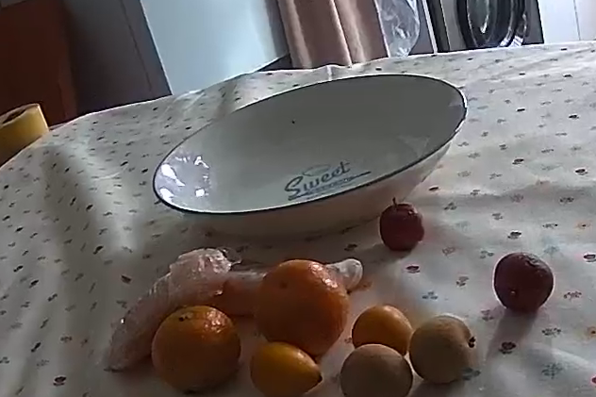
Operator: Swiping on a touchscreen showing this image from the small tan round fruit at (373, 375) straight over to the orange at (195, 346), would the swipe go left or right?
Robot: left
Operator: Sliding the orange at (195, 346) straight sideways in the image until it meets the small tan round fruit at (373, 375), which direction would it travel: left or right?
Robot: right
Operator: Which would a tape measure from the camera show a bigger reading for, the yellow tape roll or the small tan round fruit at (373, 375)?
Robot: the yellow tape roll
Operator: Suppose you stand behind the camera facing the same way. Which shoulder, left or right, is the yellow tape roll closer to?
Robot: left
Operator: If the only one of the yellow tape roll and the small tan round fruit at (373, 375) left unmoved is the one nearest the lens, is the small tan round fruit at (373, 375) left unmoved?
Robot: yes
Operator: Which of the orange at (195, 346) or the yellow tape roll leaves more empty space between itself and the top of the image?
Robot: the orange
